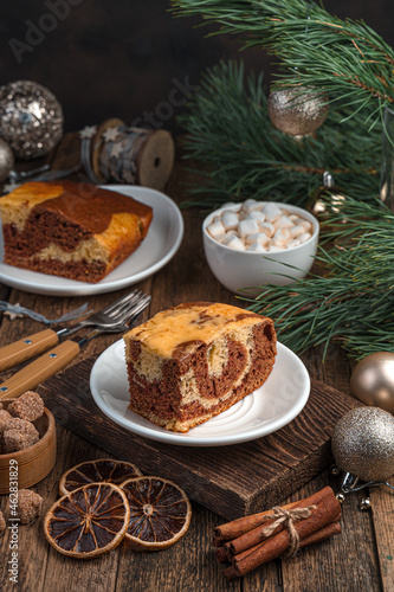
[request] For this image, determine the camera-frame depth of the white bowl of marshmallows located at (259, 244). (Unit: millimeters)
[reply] 903 millimeters
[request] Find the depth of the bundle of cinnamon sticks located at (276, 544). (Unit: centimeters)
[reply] 67.1 centimeters
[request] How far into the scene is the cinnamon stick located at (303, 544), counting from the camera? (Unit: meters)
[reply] 0.680 meters
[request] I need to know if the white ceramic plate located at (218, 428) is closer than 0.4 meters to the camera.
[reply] no
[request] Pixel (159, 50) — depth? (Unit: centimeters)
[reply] 125.1 centimeters
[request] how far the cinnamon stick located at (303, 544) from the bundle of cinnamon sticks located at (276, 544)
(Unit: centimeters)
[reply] 2.0 centimeters
